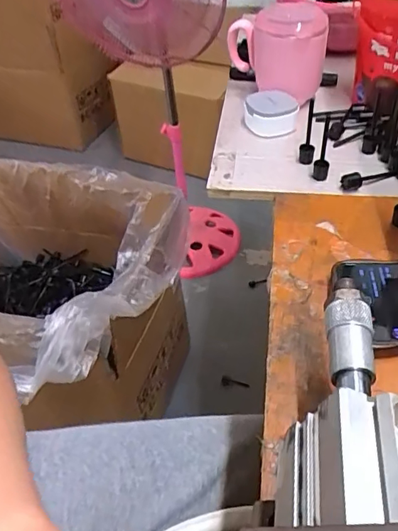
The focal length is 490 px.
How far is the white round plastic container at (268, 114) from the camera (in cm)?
52.4
